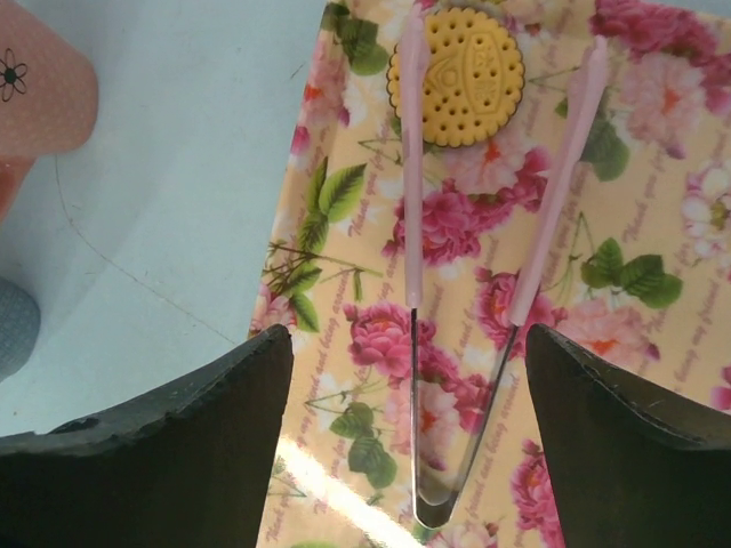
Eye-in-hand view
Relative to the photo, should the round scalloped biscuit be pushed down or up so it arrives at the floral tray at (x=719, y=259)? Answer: down
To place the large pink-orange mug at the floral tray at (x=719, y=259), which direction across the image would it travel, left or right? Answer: right
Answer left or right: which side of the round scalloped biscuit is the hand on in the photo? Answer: left
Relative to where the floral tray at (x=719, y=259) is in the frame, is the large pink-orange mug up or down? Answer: up
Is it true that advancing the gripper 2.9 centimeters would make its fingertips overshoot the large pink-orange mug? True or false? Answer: False
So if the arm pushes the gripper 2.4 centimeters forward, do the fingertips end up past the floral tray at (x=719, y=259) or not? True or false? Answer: False
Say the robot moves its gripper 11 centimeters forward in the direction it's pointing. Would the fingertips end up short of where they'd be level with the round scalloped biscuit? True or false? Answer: False
